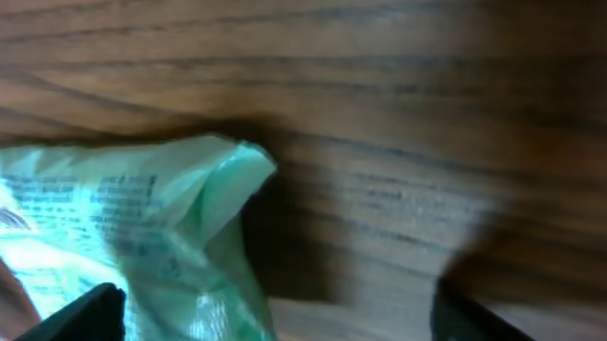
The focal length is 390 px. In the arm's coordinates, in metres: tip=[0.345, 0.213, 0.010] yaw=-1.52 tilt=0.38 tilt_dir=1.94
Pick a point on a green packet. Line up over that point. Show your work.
Green packet: pixel (117, 214)
Where the gripper would land: (309, 260)
Offset right in the image ≈ -0.040 m
Offset up in the image ≈ 0.021 m
Image right, in the arm's axes = (cos(yaw), sin(yaw)) = (cos(-1.52), sin(-1.52)) = (0.051, -0.999)
Image up, in the arm's axes = (-sin(yaw), cos(yaw)) = (0.999, 0.051)
Move = offset right * image right + offset up * image up = -0.040 * (0.051, -0.999) + 0.021 * (0.999, 0.051) = (0.019, 0.041) m
Goal = tip + move = (0.345, 0.213) + (0.019, 0.041) = (0.364, 0.254) m
Distance to move = sqrt(0.019^2 + 0.041^2) = 0.045 m
Lined up already (within 0.02 m)? 0.045 >= 0.02, so no
